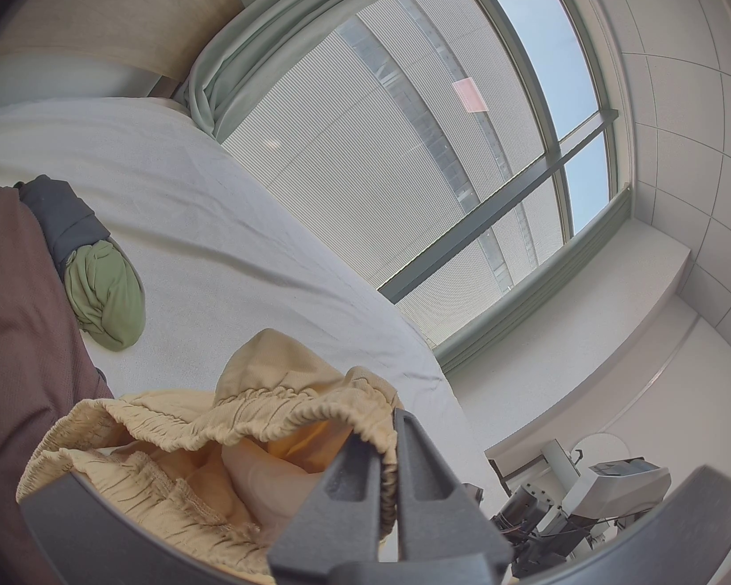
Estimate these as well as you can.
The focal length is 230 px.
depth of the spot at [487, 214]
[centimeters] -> 131.1 centimeters
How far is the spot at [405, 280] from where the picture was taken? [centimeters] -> 147.5 centimeters
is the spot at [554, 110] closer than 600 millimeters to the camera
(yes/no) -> No
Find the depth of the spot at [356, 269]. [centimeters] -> 144.7 centimeters
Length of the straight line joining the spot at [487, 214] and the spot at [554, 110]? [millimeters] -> 992 millimeters
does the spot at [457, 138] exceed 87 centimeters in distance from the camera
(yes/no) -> Yes
